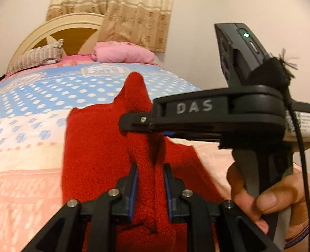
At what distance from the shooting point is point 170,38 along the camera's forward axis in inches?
60.46

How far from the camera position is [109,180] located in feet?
0.360

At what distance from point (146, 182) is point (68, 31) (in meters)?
1.637

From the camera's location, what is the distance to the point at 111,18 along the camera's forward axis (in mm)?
1083

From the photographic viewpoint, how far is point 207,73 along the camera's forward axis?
159.6 centimetres

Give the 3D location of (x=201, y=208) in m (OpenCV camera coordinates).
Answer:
(0.025, 0.043, 0.061)

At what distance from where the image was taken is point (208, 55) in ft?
4.947

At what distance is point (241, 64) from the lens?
0.064 meters

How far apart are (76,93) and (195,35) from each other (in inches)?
73.48

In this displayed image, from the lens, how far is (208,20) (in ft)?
4.361

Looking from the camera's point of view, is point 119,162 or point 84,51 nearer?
point 119,162

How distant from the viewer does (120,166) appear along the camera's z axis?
0.397 feet

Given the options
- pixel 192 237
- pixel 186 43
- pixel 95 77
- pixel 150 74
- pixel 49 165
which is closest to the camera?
pixel 192 237

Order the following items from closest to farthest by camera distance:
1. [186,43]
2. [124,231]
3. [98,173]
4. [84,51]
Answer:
[124,231]
[98,173]
[84,51]
[186,43]

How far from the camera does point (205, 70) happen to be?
161.0 cm

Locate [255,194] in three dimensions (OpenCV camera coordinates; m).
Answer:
(0.070, 0.046, 0.068)

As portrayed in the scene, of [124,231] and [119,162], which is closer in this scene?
[124,231]

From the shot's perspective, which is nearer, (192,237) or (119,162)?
(192,237)

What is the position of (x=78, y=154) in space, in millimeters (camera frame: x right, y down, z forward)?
(-81, 29, 129)

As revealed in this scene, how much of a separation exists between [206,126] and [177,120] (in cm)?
1.4

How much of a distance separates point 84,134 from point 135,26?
157.9 centimetres

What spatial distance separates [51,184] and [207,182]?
0.845ft

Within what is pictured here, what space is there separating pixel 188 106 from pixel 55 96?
0.526 metres
